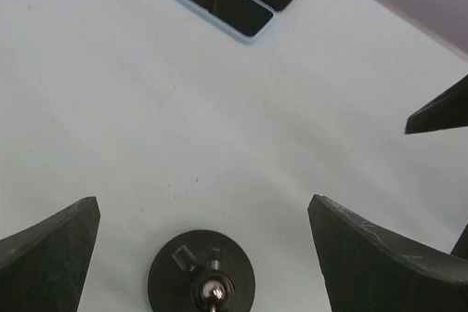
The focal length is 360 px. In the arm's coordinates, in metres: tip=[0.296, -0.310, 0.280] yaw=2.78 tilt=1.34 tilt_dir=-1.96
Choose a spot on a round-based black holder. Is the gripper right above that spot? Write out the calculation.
Round-based black holder: at (169, 284)
Going straight down, the gripper lands at: (186, 280)
Offset right in the image ≈ -0.018 m
Offset up in the image ≈ -0.004 m
Image right, in the arm's axes = (cos(yaw), sin(yaw)) = (cos(2.78), sin(2.78)) = (-0.935, 0.354)
Image up, in the arm's axes = (-sin(yaw), cos(yaw)) = (-0.354, -0.935)
Move = offset right × image right + offset up × image up = -0.018 × (-0.935, 0.354) + (-0.004) × (-0.354, -0.935) = (0.018, -0.003) m
Target = tip + move = (0.296, -0.310) + (0.018, -0.003) = (0.314, -0.313) m
Length of the move = √(0.018² + (-0.003)²) = 0.018 m
Lined up (within 0.02 m)? 0.018 < 0.02, so yes
